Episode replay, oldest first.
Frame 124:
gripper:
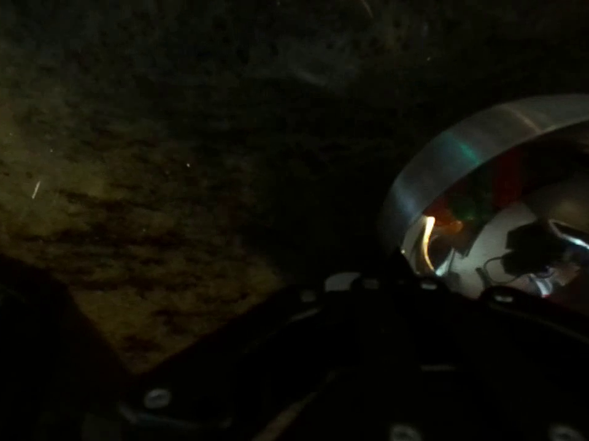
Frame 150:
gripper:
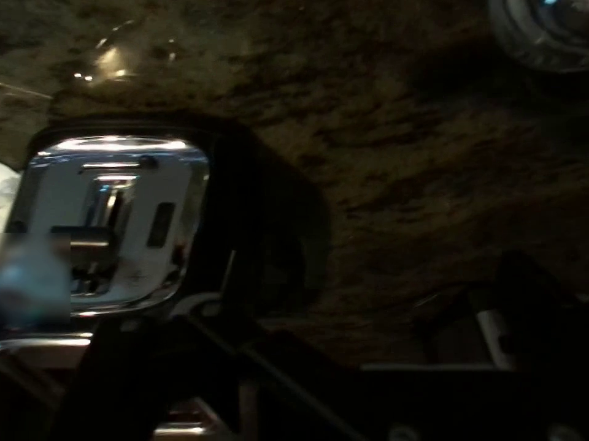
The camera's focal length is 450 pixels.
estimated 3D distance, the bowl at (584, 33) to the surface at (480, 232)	22.9 cm
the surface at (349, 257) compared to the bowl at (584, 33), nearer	the bowl at (584, 33)
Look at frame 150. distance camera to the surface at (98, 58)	31.8 cm
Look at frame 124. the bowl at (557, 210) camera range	18.3 cm
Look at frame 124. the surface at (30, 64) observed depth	19.6 cm
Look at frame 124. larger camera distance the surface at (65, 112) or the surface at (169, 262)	the surface at (169, 262)
